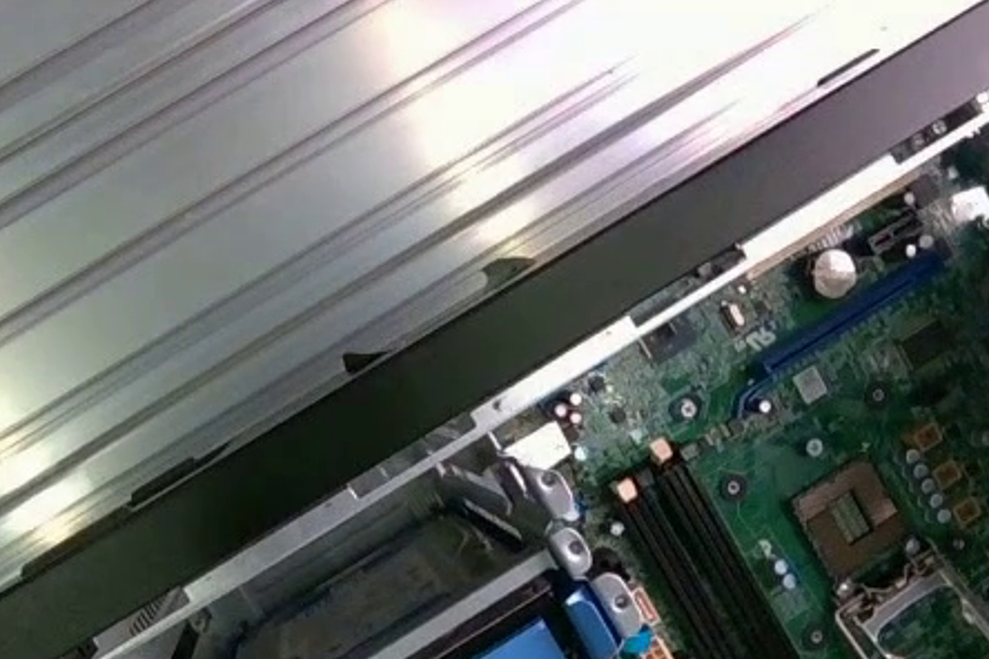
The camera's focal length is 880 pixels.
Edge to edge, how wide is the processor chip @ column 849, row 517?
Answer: 1.5 inches.
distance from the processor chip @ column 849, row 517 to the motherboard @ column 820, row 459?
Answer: 1.1 inches.
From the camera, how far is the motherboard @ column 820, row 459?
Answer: 14.7 inches.
